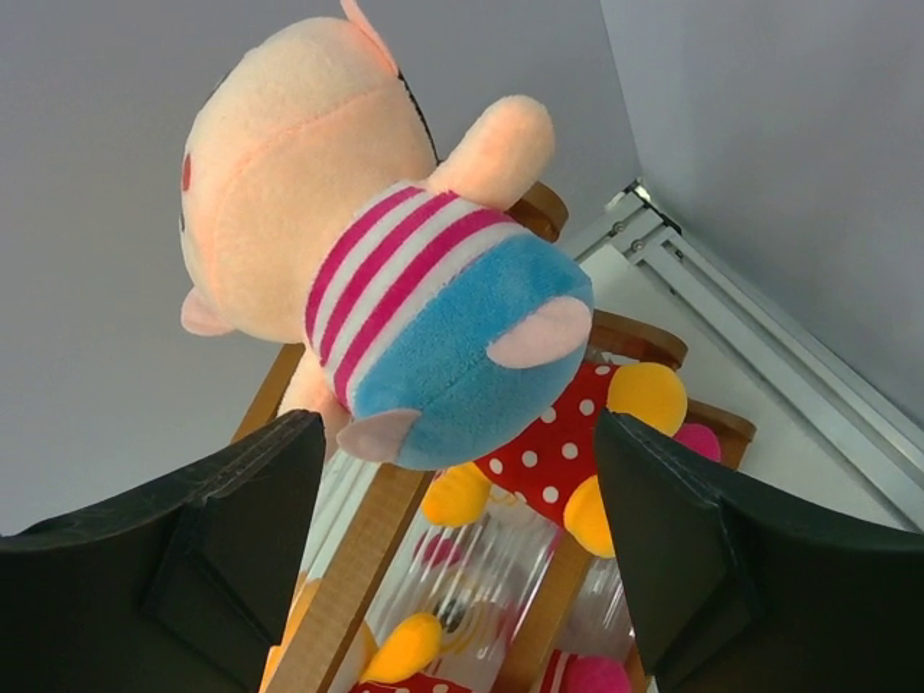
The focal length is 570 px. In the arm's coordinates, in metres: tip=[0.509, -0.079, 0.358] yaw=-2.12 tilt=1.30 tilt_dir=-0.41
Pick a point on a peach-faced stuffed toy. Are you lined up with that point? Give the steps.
Peach-faced stuffed toy: pixel (328, 231)
Spot straight below the gripper: (481, 434)
Gap right in the picture ≈ -0.036 m
Gap up in the picture ≈ 0.060 m
Picture right, in the arm's axes = (cos(yaw), sin(yaw)) = (cos(-2.12), sin(-2.12)) = (-0.522, -0.853)
Picture up, in the arm's axes = (-sin(yaw), cos(yaw)) = (0.853, -0.522)
Move = gap right × picture right + gap up × picture up = -0.036 × (-0.522, -0.853) + 0.060 × (0.853, -0.522) = (0.070, -0.001) m
Target = tip + move = (0.509, -0.079) + (0.070, -0.001) = (0.579, -0.080) m
Length of the move = √(0.070² + (-0.001)²) = 0.070 m
Lined up (within 0.02 m)? 0.070 ≥ 0.02, so no
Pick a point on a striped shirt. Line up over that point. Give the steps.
Striped shirt: pixel (415, 237)
Spot straight below the gripper: (481, 434)
Gap right in the picture ≈ -0.005 m
Gap up in the picture ≈ 0.051 m
Picture right, in the arm's axes = (cos(yaw), sin(yaw)) = (cos(-2.12), sin(-2.12)) = (-0.522, -0.853)
Picture up, in the arm's axes = (-sin(yaw), cos(yaw)) = (0.853, -0.522)
Move = gap right × picture right + gap up × picture up = -0.005 × (-0.522, -0.853) + 0.051 × (0.853, -0.522) = (0.046, -0.022) m
Target = tip + move = (0.509, -0.079) + (0.046, -0.022) = (0.555, -0.101) m
Length of the move = √(0.046² + (-0.022)²) = 0.051 m
Lined up before the move (within 0.02 m)? 0.051 ≥ 0.02, so no
